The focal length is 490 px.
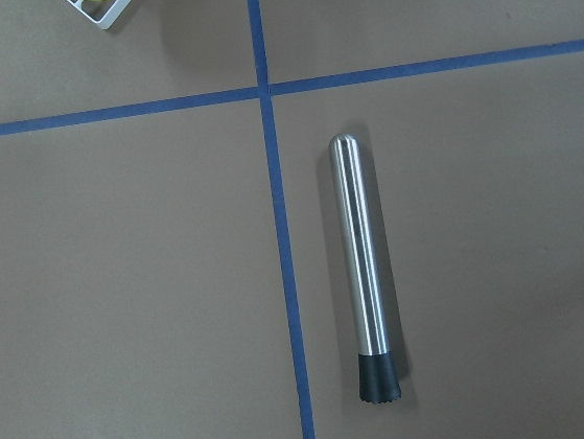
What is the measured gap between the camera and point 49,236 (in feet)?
1.345

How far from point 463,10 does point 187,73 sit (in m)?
0.233

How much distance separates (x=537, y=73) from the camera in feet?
1.286

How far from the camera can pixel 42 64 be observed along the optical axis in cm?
41.2

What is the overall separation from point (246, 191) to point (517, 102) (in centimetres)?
23.1

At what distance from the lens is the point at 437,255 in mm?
394

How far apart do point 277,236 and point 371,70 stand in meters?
0.157

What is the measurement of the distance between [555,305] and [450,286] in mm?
83

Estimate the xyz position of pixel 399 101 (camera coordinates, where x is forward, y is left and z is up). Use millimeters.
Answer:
(397, -88, 96)

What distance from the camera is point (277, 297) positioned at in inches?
15.76

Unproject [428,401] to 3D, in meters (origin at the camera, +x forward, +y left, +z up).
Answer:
(0.394, -0.110, -0.146)

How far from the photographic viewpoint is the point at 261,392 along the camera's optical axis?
0.400 meters

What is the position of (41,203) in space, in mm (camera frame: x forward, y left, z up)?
(411, 214, 14)

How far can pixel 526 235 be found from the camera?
391 millimetres

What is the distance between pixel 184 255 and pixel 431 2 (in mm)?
292

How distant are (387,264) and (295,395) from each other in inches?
5.12

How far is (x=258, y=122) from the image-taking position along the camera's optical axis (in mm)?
402

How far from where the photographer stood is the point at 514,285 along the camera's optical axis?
39.1 cm
